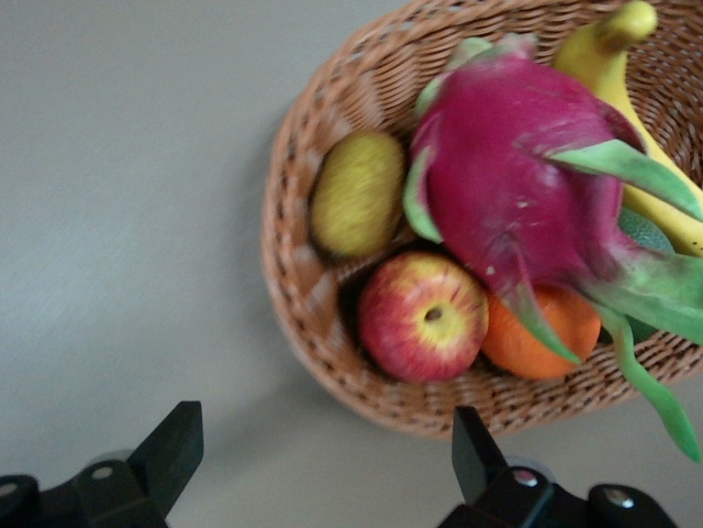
What's the range from the camera to the basket at (367, 87)? Answer: 9.0 inches
How far apart are the jaw tips and the dragon fruit at (523, 160)? Answer: 5.5 inches
Does the robot need to move its hand up or down, as its camera sees things, to point at the apple at (423, 307)? Answer: Up
Gripper needs to face the basket at (367, 87). What's the shift across and up/down? Answer: Right: 0.7 inches, up: 6.0 inches
How far forward, along the gripper's axis, is the apple at (423, 307) from the tips of the jaws? Answer: 2.4 inches
how much to nudge the hand left or right for the apple at (423, 307) Answer: Right: 1.8 inches
